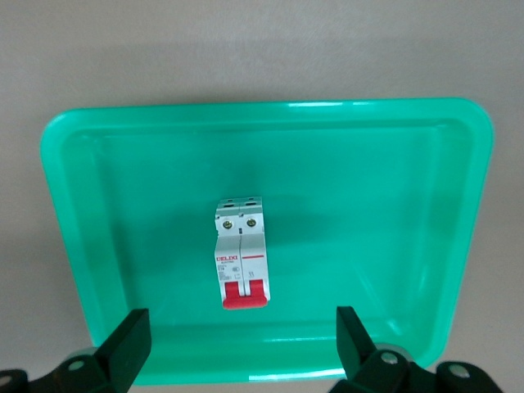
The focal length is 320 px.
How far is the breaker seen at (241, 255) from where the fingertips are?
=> Estimated at 59 mm.
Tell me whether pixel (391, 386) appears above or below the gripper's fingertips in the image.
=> In the image, pixel (391, 386) is below the gripper's fingertips.
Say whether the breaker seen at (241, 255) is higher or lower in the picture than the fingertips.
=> The breaker seen at (241, 255) is higher in the picture.
